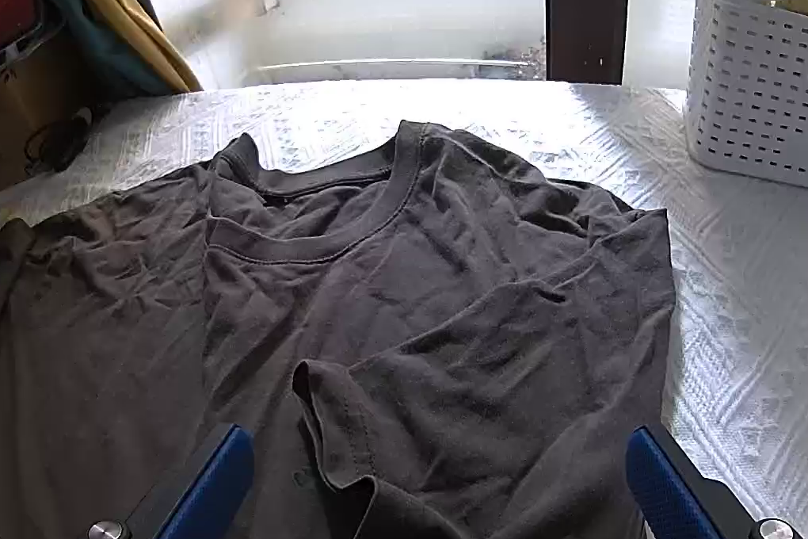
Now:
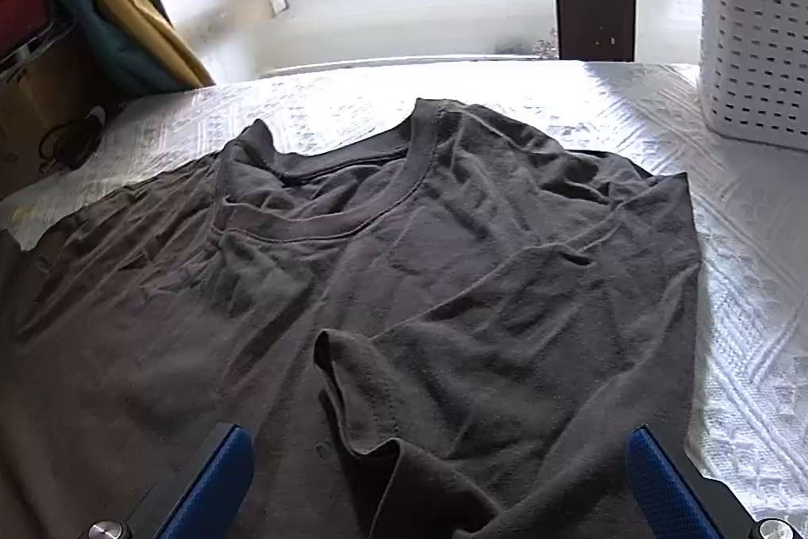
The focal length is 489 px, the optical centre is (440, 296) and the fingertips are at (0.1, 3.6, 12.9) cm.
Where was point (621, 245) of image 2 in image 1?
[596, 284]
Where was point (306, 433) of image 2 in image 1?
[285, 460]
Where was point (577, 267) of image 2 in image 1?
[552, 304]
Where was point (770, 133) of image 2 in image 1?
[753, 166]
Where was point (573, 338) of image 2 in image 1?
[545, 376]
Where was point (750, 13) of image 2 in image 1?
[741, 47]
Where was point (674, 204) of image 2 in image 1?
[652, 243]
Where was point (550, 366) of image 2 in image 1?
[522, 404]
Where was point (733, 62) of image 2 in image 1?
[720, 95]
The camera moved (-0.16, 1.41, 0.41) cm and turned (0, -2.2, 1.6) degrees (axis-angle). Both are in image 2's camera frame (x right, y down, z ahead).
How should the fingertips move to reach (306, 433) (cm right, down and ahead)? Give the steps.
Match in image 1: (285, 460)
Lens distortion: too large to triangulate
Depth ≈ 17.9 cm
Right of the camera ≈ -5.2 cm
Down from the camera ≈ 5.3 cm
From the fingertips = (right, down, depth) − fingertips = (-5.2, 5.3, 17.9) − (0.1, 3.6, 12.9) = (-5.3, 1.7, 5.0) cm
Would the fingertips close on that exact spot? no
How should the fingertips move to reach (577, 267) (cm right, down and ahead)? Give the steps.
Match in image 1: (552, 304)
Lens distortion: small
Without the rotation = (552, 304) rotated by (0, 2.2, -1.6) degrees = (572, 301)
Shift in y = 301 − 267 = 34 px
Pixels from centre = 301 − 296 = 5 px
Depth = (focal length × move down − pixels from centre × move ahead) ÷ shift = (489 × 1.41 − 5 × 0.41) ÷ 34 = (689.49 − 2.05) ÷ 34 = 687.44 ÷ 34 = 20.2 cm
Right of the camera = (x − centre x) × depth ÷ focal length = (577 − 440) × 20.2 ÷ 489 = 5.7 cm
Down from the camera = (y − centre y) × depth ÷ focal length = (267 − 296) × 20.2 ÷ 489 = -1.2 cm
From the fingertips = (right, down, depth) − fingertips = (5.7, -1.2, 20.2) − (0.1, 3.6, 12.9) = (5.6, -4.8, 7.3) cm
Would the fingertips close on that exact spot? no
